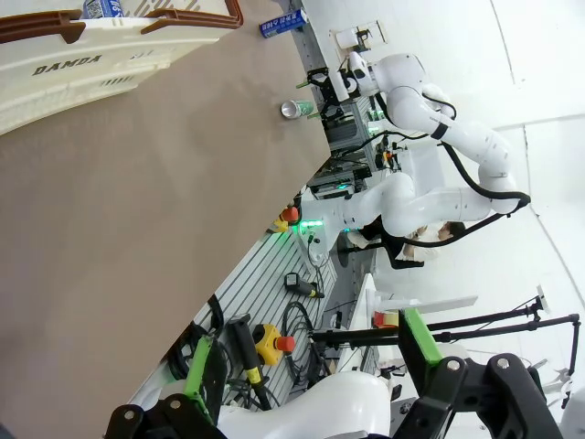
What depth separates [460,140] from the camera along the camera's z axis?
0.75 meters

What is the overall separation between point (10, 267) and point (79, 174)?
142mm

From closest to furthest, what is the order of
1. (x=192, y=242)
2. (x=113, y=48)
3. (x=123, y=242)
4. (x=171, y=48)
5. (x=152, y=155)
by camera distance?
(x=113, y=48)
(x=171, y=48)
(x=123, y=242)
(x=152, y=155)
(x=192, y=242)

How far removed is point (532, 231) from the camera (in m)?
2.91

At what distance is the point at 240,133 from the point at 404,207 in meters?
0.58

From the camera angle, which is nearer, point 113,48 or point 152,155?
point 113,48

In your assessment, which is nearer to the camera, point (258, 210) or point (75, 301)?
point (75, 301)

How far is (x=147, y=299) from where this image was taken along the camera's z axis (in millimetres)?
420

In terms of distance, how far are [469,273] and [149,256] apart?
3.15m

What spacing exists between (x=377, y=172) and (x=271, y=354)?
89.71 inches

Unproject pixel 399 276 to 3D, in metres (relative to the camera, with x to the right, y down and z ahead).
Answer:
(1.192, 0.523, 3.335)

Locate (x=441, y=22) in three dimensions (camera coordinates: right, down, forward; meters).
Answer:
(1.815, -2.409, 3.088)

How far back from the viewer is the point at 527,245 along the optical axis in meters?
2.77

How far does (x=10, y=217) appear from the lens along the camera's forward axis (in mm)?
250

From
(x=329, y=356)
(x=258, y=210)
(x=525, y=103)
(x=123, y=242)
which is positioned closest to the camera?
(x=123, y=242)

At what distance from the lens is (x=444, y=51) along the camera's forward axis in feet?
10.64

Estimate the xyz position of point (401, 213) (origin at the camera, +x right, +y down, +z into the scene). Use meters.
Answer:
(0.366, -0.043, 1.015)

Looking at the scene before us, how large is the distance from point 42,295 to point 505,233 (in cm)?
392.0

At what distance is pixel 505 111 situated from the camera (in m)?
3.21

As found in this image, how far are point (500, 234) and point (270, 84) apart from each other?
3343 millimetres

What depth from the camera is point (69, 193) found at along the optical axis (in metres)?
0.32

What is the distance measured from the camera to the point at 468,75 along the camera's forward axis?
3239 millimetres

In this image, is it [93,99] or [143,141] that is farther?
[143,141]
